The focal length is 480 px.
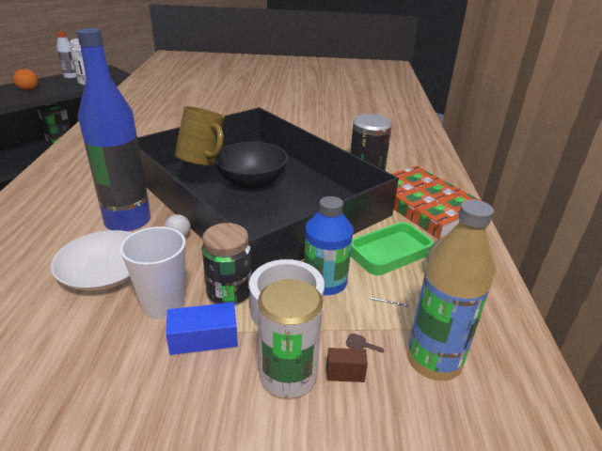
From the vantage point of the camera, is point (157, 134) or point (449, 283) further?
point (157, 134)

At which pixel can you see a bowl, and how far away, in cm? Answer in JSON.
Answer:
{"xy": [251, 163], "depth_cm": 94.9}

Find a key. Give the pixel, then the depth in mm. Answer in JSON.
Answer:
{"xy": [360, 343], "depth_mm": 590}

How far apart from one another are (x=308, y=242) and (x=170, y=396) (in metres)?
0.250

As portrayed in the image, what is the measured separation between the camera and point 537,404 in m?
0.529

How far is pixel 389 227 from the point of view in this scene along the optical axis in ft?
2.535

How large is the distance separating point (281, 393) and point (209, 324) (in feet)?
0.385

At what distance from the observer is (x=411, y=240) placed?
774 millimetres

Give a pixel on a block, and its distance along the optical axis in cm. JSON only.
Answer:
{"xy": [201, 328], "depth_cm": 55.6}

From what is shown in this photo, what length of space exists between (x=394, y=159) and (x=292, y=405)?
0.645 meters

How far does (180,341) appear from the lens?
1.831ft

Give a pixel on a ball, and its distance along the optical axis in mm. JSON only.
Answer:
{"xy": [179, 224], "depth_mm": 737}

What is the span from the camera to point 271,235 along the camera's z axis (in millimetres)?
657

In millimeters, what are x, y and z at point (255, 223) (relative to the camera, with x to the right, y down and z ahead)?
(-76, -4, 800)

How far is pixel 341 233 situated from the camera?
2.020 ft

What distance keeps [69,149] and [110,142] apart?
39.4cm

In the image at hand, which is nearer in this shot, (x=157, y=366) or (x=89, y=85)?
(x=157, y=366)

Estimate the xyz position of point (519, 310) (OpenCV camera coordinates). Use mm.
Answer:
(298, 116, 652)

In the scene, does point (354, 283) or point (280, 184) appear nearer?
point (354, 283)

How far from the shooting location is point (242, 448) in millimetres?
476

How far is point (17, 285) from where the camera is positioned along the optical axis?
662 millimetres
